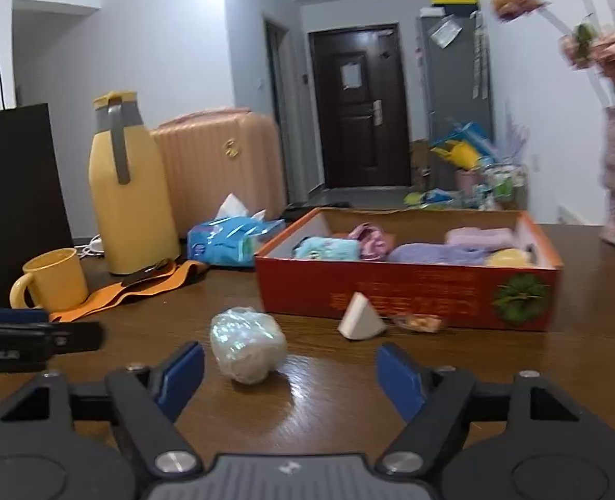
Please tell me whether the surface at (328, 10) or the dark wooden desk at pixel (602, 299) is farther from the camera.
That's the surface at (328, 10).

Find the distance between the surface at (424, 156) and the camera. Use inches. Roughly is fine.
The depth is 165 inches.

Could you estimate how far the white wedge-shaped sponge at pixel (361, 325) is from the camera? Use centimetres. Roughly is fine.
Maybe 37 centimetres.

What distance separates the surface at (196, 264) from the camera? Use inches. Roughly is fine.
Estimated at 22 inches.

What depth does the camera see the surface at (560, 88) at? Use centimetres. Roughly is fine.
Roughly 123 centimetres from the viewpoint.

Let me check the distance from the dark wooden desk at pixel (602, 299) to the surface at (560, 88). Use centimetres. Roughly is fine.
Estimated: 131 centimetres.

